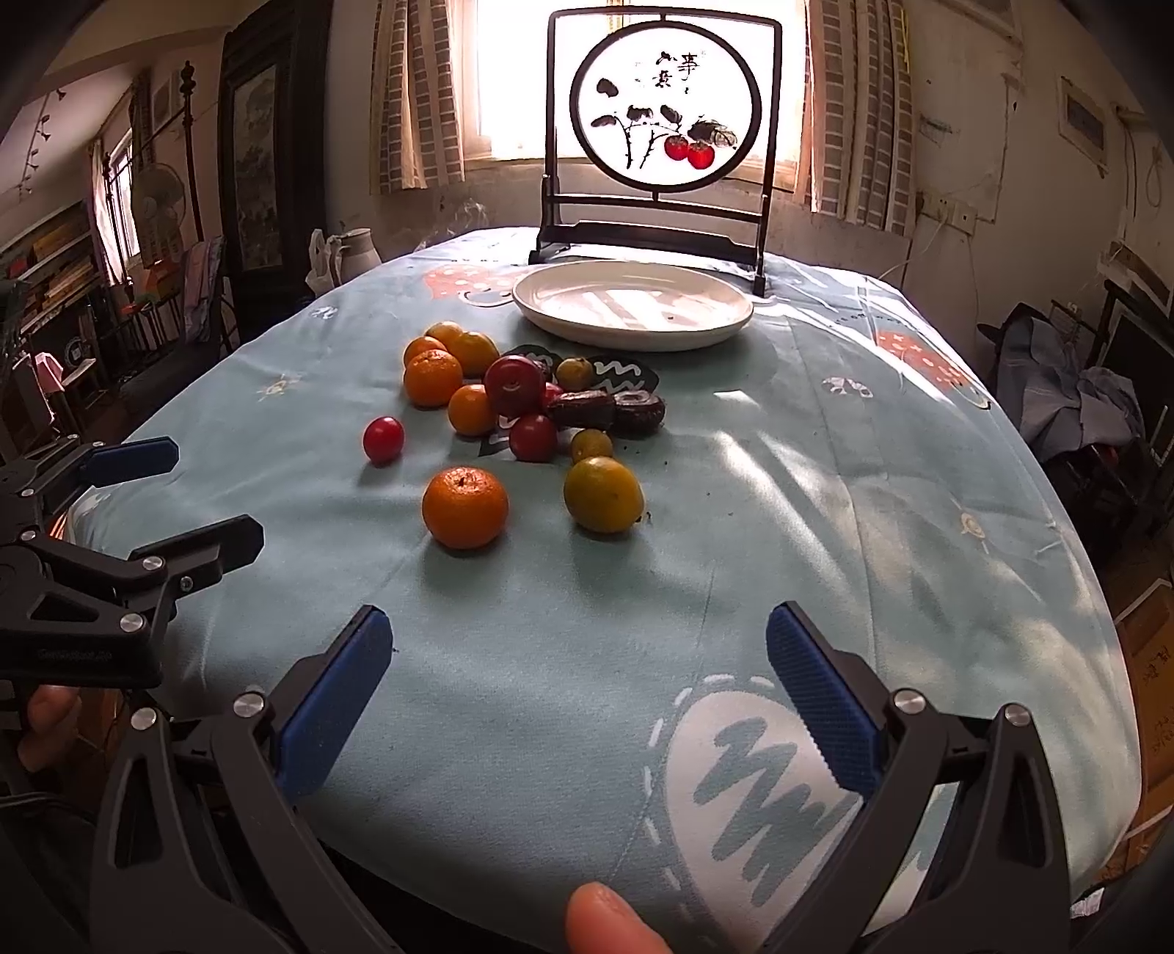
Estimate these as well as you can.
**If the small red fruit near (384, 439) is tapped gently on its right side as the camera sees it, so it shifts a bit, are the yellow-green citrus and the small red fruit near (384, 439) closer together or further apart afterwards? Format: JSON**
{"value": "further apart"}

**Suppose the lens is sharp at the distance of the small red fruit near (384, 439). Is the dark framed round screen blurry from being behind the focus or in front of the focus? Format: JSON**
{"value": "behind the focus"}

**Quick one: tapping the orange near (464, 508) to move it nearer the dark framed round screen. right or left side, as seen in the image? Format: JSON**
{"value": "left"}

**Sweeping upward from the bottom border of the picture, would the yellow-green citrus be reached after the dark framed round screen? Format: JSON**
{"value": "no"}

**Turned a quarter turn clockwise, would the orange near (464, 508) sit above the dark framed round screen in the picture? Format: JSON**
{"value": "yes"}

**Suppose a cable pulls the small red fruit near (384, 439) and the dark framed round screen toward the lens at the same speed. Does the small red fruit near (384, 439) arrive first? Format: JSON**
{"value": "yes"}

